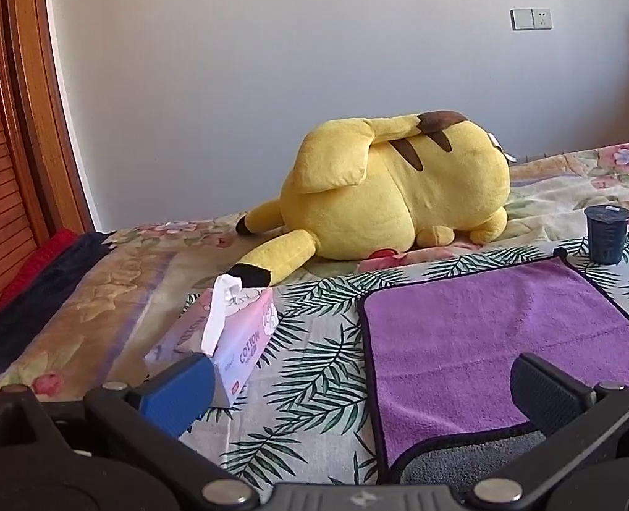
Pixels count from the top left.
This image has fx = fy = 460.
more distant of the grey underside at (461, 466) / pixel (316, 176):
pixel (316, 176)
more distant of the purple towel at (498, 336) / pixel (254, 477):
the purple towel at (498, 336)
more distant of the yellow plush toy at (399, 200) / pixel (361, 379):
the yellow plush toy at (399, 200)
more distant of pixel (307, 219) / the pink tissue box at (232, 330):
pixel (307, 219)
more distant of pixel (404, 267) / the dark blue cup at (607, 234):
pixel (404, 267)
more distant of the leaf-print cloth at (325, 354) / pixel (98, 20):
pixel (98, 20)
